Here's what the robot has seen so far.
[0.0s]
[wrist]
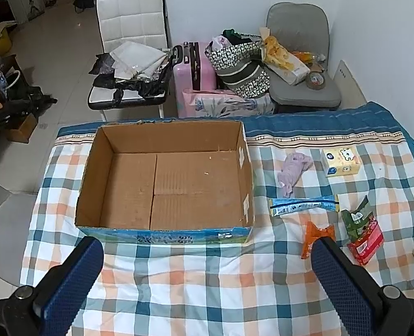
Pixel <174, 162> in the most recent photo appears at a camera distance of 24 inches.
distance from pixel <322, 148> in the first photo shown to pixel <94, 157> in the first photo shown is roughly 22 inches
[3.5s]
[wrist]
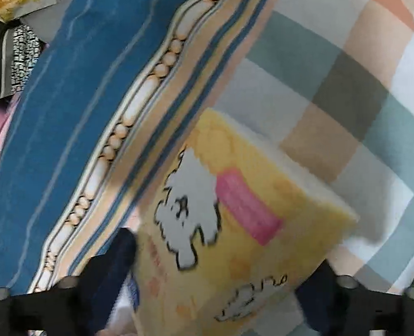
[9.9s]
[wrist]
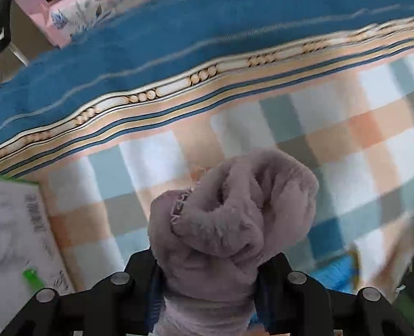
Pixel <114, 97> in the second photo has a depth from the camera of 5 inches.
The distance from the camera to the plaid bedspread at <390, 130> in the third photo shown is 7 inches.
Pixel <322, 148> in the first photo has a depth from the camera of 24 inches.
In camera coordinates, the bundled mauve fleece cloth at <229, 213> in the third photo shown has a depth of 3 inches.
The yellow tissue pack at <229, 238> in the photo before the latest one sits 3 inches from the camera.
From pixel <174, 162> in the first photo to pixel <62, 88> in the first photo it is 72 inches.
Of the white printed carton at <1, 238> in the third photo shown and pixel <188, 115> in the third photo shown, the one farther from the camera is pixel <188, 115> in the third photo shown.
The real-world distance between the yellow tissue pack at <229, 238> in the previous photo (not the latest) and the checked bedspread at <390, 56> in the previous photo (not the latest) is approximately 4 inches.
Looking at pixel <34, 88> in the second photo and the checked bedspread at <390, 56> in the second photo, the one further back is pixel <34, 88> in the second photo.
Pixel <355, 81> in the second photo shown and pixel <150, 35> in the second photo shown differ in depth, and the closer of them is pixel <355, 81> in the second photo shown.
